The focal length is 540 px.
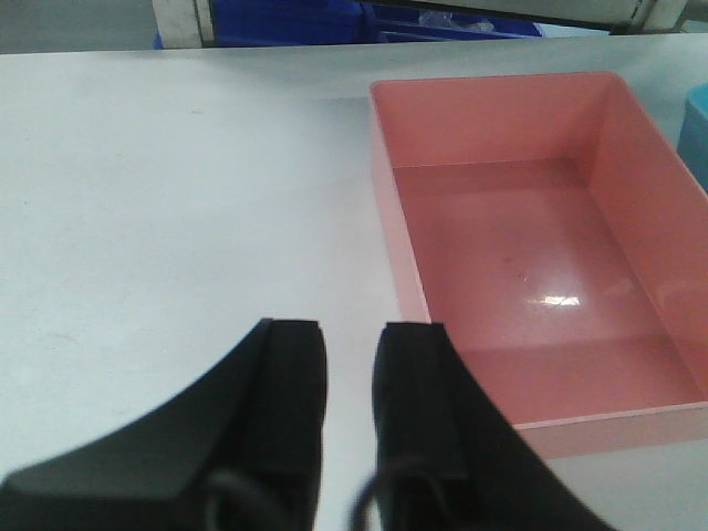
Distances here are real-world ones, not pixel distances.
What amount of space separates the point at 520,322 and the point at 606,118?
218mm

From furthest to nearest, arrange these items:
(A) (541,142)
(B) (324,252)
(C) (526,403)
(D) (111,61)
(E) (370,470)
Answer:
(D) (111,61)
(A) (541,142)
(B) (324,252)
(C) (526,403)
(E) (370,470)

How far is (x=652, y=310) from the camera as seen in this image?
0.47 metres

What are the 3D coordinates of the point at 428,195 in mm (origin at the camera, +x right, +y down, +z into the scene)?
(86, -45, 534)

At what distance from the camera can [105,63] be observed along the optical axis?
24.68 inches

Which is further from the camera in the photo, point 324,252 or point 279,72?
point 279,72

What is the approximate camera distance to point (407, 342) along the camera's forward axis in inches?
4.11

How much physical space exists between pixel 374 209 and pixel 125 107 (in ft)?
0.95

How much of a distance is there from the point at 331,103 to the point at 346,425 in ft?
1.19

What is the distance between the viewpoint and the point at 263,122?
1.909 feet

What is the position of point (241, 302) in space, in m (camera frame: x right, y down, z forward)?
(-0.081, 0.050, 0.444)

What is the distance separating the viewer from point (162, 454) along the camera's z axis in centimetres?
6.8

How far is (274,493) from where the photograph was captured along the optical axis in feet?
0.23

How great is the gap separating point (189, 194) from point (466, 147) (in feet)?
0.90

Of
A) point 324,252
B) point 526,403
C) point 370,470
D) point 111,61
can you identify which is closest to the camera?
point 370,470

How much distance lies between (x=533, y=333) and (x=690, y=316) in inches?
4.63

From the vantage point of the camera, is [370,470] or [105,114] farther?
[105,114]

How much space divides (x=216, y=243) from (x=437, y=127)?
9.19 inches

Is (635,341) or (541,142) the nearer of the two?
(635,341)

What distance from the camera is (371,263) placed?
477mm

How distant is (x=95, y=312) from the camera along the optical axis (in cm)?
43.0

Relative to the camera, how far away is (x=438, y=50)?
2.285 feet

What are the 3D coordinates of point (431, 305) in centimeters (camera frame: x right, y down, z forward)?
(7.6, 5.4, 45.4)
